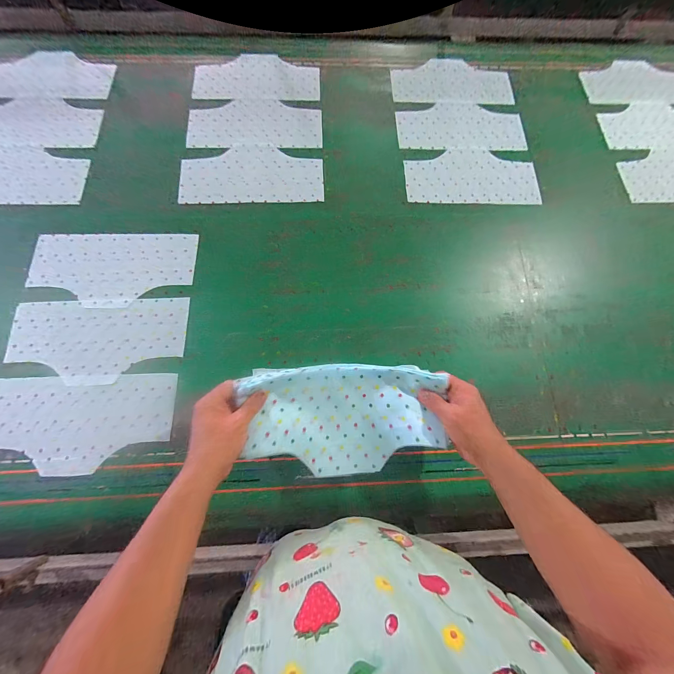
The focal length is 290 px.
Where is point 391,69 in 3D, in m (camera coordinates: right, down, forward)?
(0.154, -0.750, 0.803)

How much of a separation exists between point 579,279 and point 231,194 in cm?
78.6

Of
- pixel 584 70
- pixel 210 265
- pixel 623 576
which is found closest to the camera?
pixel 623 576

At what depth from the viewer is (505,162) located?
2.325ft

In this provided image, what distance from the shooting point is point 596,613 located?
303mm

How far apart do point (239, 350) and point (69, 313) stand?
35.0 cm

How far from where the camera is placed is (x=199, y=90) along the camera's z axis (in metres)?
0.744

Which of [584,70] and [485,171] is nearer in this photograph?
[485,171]

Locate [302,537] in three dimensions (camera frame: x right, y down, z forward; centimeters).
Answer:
(-4.7, 27.2, 38.9)

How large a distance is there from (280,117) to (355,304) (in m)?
0.550

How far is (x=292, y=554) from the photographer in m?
0.355

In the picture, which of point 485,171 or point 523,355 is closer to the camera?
point 523,355

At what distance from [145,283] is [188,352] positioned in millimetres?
182

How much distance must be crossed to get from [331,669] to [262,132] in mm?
923

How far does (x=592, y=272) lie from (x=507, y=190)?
26.7 centimetres

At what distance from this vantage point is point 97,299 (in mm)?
572

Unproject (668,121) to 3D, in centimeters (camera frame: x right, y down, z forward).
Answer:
(90.7, -59.0, 78.3)

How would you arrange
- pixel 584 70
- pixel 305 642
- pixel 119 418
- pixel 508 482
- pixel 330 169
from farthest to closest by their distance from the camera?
1. pixel 584 70
2. pixel 330 169
3. pixel 119 418
4. pixel 508 482
5. pixel 305 642

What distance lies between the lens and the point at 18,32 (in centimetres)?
121.9

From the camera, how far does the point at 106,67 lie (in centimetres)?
76.2

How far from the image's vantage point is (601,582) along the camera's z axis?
30.3 cm

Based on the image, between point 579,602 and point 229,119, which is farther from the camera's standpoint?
point 229,119

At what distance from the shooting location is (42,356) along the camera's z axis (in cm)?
54.4
